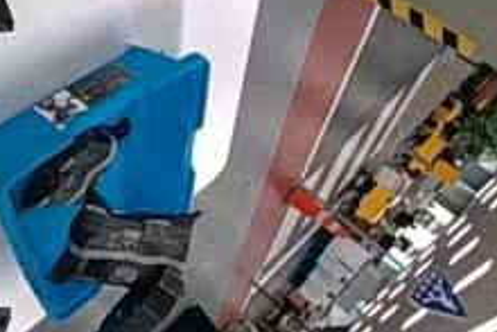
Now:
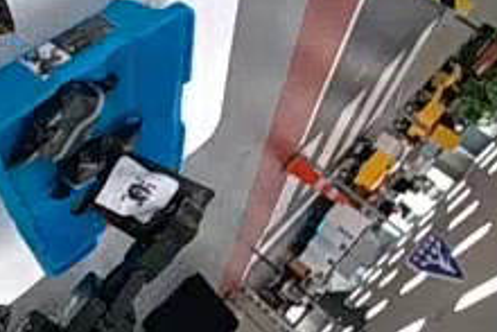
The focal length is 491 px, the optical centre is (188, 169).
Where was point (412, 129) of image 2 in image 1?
[412, 164]
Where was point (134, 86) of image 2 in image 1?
[146, 132]
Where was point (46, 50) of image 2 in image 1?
[62, 98]
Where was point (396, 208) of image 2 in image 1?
[397, 242]
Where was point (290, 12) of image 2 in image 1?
[294, 47]
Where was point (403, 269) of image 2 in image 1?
[404, 305]
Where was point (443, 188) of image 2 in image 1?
[444, 222]
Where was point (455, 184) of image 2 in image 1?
[455, 218]
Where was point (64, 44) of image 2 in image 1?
[79, 92]
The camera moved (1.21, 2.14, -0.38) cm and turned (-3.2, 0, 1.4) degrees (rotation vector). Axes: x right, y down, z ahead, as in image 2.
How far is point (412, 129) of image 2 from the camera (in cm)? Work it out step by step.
Match in image 1: (412, 164)
Lens distortion: small
With the camera's turn undone = (412, 164) rotated by (3.2, 0, -1.4) degrees = (412, 131)
Shift in y = 131 − 129 = 2 px, too small to triangulate
Depth by eye ≈ 866.7 cm
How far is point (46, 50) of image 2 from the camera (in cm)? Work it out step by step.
Match in image 1: (62, 98)
Lens distortion: small
With the camera's turn undone = (62, 98) rotated by (3.2, 0, -1.4) degrees = (59, 73)
Shift in y = 73 − 50 = 23 px
Pixels from centre = 73 − 169 = -96 px
Depth = (focal length × move down − pixels from centre × move ahead) ÷ shift = (491 × 2.14 − (-96) × (-0.38)) ÷ 23 = (1050.74 − 36.48) ÷ 23 = 1014.26 ÷ 23 = 44.1 cm
